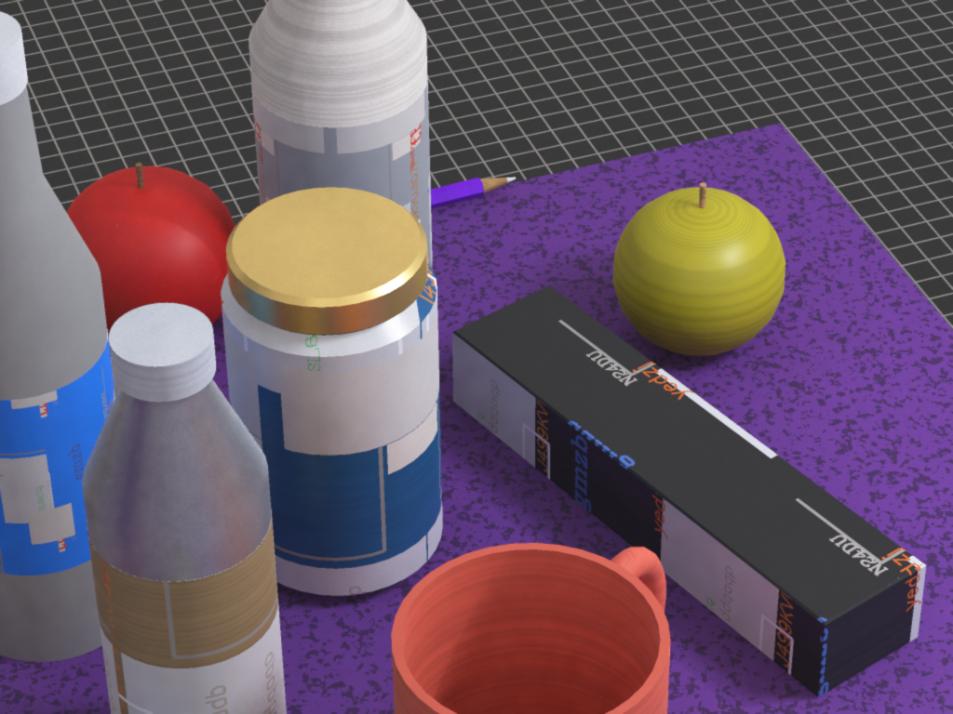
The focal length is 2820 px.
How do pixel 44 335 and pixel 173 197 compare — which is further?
pixel 173 197

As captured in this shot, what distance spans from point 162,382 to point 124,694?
4.81 inches

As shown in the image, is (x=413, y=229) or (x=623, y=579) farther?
(x=413, y=229)

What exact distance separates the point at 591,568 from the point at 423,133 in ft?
0.803

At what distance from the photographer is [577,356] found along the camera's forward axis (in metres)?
1.031

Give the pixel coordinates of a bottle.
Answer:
(181, 531)

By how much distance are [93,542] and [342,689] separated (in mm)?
136

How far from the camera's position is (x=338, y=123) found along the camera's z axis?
1020 mm

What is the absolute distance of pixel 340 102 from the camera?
1014 millimetres

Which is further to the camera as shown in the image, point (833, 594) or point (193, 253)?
point (193, 253)

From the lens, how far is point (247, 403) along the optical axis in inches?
36.92

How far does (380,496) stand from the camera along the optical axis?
951mm

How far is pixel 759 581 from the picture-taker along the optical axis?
3.088ft

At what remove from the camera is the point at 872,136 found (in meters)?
2.407

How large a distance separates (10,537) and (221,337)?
0.195m

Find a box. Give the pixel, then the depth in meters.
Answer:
(690, 489), 0.972 meters

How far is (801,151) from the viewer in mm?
1196

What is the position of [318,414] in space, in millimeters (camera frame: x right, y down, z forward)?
(-52, 19, 924)

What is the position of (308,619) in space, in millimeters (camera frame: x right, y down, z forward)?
(-58, 91, 974)
